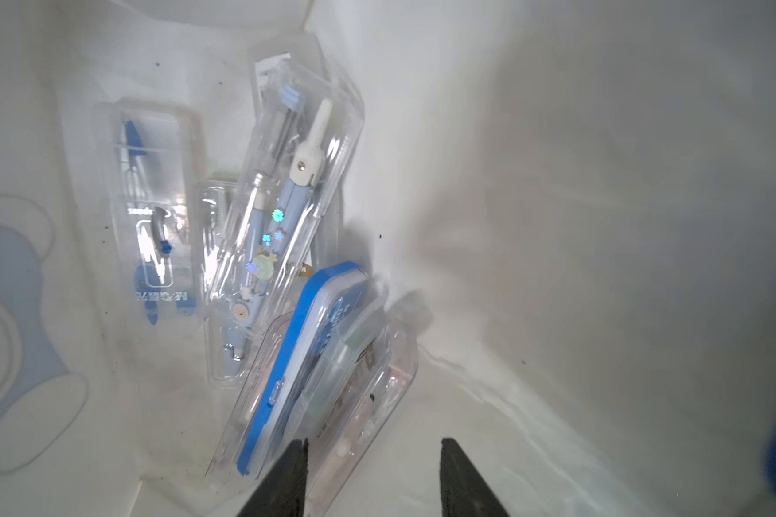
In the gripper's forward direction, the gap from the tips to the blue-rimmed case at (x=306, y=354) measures five centimetres.
